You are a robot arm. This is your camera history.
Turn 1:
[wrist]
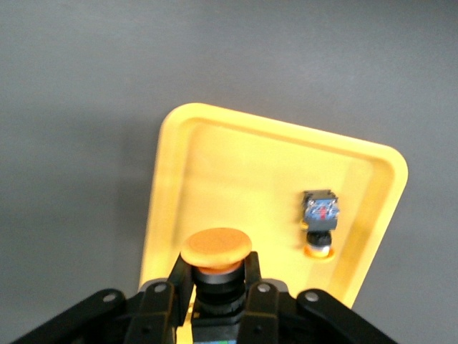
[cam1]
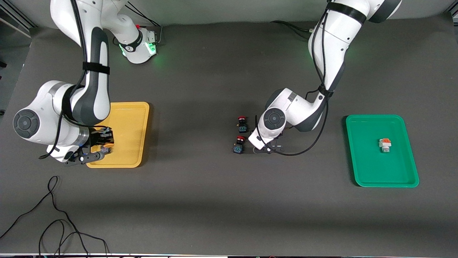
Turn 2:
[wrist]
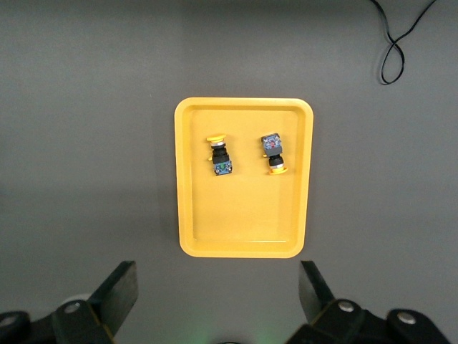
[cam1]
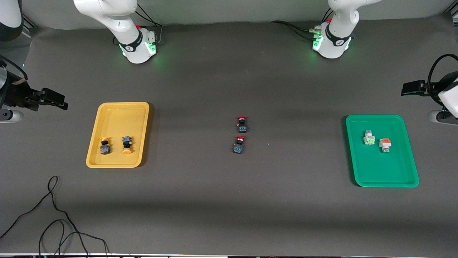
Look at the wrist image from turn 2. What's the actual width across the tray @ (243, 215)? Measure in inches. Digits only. 10.6
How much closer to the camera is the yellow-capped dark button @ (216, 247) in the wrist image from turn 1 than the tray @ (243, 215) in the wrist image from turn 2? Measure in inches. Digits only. 18.1
